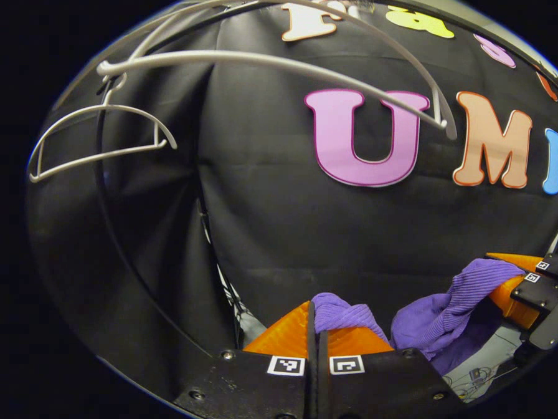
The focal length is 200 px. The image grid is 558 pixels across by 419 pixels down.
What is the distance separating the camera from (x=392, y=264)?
0.47 m

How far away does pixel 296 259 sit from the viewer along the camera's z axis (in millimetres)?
543

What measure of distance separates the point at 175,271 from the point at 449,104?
0.91 meters

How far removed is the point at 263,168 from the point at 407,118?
40.7 centimetres

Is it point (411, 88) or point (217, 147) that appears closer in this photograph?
point (411, 88)

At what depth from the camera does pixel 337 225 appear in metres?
0.50

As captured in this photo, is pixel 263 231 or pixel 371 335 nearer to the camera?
pixel 371 335

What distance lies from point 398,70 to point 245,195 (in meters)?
0.57

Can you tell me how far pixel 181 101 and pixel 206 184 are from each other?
0.31 metres

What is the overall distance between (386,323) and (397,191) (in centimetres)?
51.6

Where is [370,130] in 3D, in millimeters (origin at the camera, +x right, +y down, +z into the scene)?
(219, -229, 425)

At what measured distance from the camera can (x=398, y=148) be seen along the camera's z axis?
0.40 meters

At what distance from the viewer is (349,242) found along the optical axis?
499 mm

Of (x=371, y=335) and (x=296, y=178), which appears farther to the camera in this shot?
(x=296, y=178)

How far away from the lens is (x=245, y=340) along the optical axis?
2.664ft

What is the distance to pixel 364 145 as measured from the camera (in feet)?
1.46

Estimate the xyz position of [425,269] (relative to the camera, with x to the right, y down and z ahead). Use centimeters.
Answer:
(42.3, 20.3, 44.5)

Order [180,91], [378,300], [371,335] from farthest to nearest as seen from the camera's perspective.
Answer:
1. [378,300]
2. [180,91]
3. [371,335]

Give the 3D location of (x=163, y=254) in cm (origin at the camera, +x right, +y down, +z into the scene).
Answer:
(-33.0, 13.6, 47.9)

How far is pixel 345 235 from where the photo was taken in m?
0.50

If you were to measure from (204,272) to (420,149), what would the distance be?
75.5 cm

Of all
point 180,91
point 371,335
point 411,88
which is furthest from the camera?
point 180,91

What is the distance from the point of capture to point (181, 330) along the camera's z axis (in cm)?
45.8
